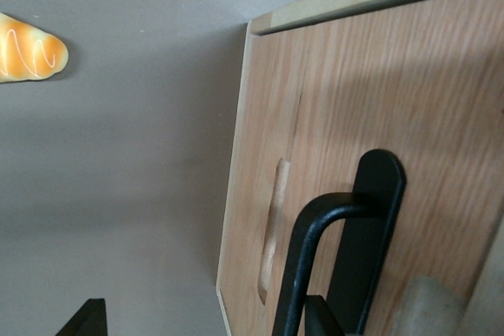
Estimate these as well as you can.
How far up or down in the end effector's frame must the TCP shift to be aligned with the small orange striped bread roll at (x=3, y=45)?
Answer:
Up 143 millimetres.
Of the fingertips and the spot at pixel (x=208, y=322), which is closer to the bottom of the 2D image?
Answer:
The spot at pixel (x=208, y=322).
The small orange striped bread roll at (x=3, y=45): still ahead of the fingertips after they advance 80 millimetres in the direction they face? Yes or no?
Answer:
Yes.
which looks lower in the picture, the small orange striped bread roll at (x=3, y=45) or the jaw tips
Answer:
The jaw tips.
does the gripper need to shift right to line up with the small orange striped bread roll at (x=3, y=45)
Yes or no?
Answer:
No.
